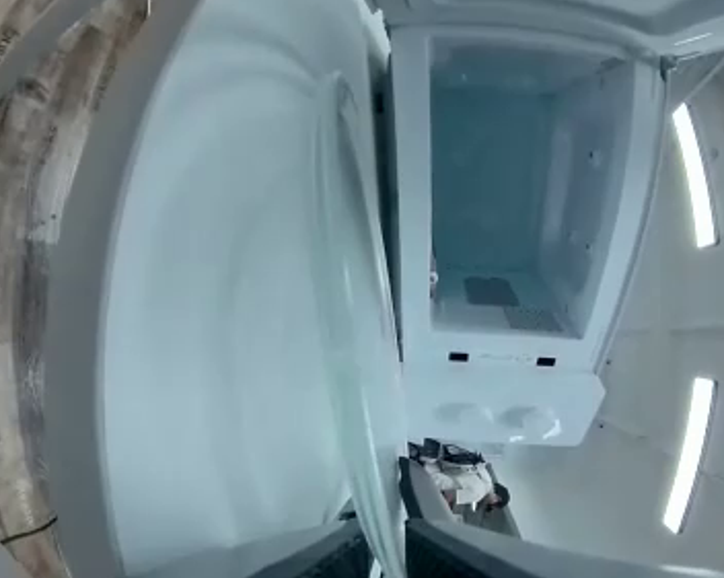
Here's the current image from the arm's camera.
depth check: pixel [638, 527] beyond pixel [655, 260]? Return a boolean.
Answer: False
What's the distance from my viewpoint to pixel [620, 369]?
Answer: 3.15 m.
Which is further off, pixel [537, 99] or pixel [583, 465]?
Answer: Pixel [583, 465].
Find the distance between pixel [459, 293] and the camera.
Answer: 0.42 m.
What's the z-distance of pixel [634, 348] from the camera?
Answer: 2.95 m.
